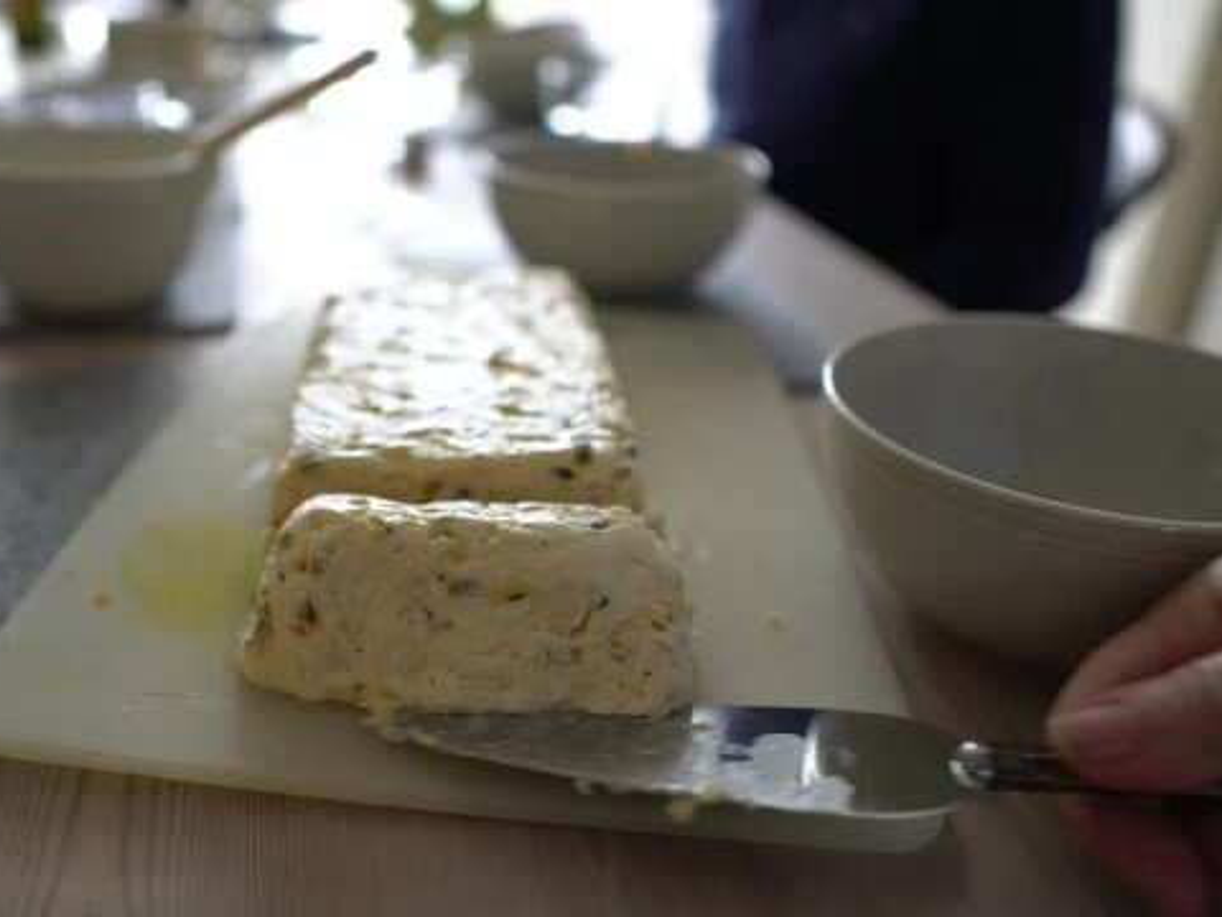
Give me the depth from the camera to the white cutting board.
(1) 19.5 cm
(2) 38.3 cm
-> 2
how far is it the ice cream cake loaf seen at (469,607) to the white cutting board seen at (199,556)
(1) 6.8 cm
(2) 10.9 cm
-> 2
